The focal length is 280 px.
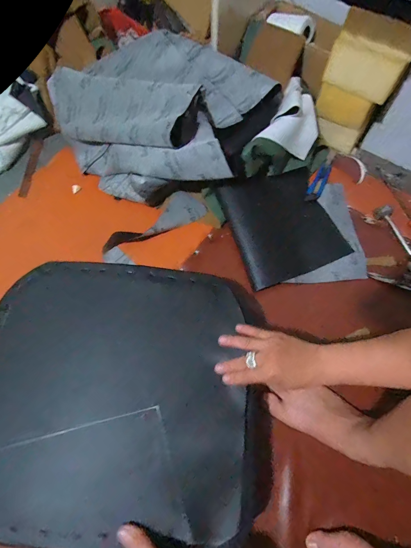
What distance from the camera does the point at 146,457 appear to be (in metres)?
0.418

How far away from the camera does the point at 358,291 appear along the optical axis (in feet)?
2.014

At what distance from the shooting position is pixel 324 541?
0.457m

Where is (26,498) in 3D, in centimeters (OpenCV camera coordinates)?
(-25.2, 31.7, 39.0)

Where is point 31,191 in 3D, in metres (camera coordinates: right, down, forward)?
(-0.457, -0.215, 0.724)

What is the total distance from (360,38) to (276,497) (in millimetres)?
864

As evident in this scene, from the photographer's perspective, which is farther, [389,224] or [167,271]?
[389,224]

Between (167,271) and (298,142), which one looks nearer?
(167,271)

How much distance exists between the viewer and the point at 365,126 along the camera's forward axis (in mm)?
671

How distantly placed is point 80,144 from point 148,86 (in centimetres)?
22.5

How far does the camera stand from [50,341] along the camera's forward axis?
51.0cm

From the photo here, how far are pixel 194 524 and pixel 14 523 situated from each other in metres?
0.246

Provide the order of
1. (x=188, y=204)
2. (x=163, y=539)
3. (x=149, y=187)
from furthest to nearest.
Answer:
(x=188, y=204) > (x=149, y=187) > (x=163, y=539)

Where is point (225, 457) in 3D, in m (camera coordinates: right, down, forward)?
(0.030, 0.278, 0.420)

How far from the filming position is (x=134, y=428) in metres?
0.434

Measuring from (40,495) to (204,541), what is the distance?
238 millimetres

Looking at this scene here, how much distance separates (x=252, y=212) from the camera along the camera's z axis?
675mm

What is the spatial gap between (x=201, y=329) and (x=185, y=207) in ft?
1.069

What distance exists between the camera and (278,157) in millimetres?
666

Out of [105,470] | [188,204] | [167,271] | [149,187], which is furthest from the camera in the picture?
[188,204]

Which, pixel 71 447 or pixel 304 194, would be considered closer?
pixel 71 447

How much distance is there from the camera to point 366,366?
14.98 inches

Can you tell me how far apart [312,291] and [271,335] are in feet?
0.704
